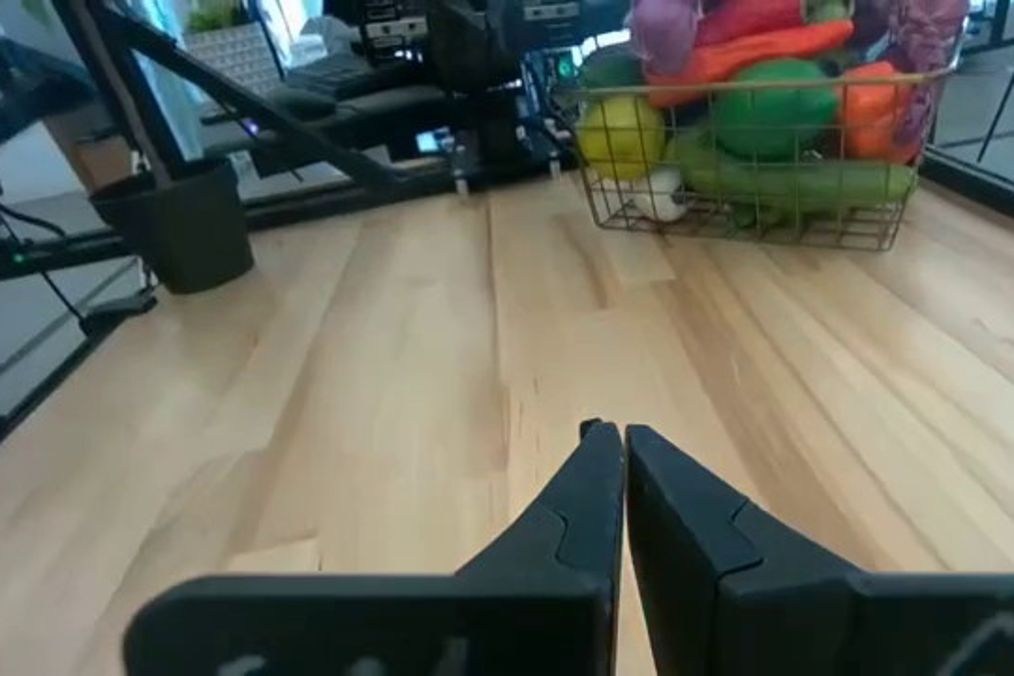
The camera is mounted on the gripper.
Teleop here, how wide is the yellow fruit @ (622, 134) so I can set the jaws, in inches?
~2.7 in

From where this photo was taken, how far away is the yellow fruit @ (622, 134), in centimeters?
~47.7 cm

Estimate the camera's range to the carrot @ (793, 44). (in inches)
~16.7 in

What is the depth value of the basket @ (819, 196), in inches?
~16.9 in

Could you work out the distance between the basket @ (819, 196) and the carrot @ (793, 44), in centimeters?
~10.8 cm

